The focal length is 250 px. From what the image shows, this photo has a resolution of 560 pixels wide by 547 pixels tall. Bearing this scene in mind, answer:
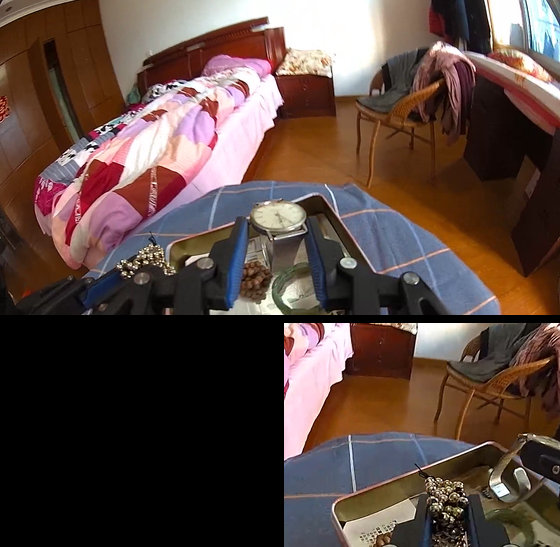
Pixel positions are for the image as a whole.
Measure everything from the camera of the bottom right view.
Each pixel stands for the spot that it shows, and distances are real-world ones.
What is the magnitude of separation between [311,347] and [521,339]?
3.591 feet

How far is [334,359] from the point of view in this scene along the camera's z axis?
4.792ft

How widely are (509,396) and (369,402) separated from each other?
997 millimetres

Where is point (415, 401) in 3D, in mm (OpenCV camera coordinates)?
(-53, -247, 1856)

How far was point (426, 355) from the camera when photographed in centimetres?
243.9

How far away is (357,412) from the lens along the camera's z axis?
1628mm

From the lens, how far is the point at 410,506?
265 mm

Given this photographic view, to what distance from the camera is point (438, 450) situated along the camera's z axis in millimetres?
352

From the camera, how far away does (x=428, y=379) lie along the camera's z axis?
7.313ft

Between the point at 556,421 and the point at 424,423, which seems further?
the point at 556,421

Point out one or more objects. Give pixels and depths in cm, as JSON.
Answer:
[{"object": "open pink-rimmed tin box", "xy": [345, 515], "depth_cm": 22.3}]

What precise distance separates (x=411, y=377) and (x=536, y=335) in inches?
52.45

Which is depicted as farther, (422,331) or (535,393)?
(422,331)

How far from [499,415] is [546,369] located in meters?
0.695

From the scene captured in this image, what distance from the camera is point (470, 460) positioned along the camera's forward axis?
0.298 m

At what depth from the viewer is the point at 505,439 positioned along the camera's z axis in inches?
60.85

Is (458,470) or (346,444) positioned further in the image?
(346,444)

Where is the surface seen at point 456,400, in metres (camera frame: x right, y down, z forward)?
(0.260, -0.265, 1.925)
